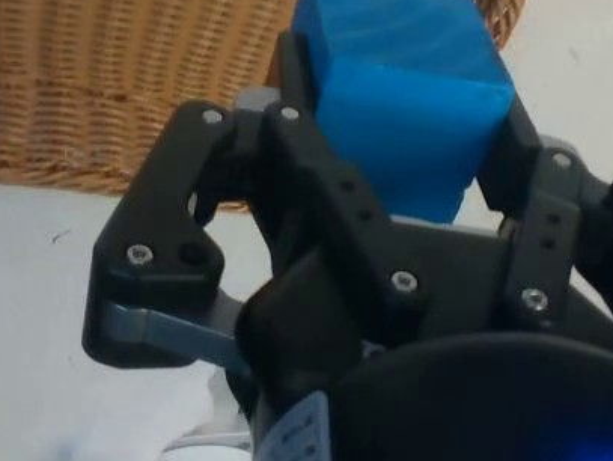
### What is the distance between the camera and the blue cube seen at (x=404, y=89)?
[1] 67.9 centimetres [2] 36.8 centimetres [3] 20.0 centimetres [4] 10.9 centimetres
3

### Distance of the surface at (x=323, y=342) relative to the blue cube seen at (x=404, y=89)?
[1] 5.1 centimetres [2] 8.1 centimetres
2

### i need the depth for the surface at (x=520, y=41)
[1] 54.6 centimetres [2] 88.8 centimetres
1

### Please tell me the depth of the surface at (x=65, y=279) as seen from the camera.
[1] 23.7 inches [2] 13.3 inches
1

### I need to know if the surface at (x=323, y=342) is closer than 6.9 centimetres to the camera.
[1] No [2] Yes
1

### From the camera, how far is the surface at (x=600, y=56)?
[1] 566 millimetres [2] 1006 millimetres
1

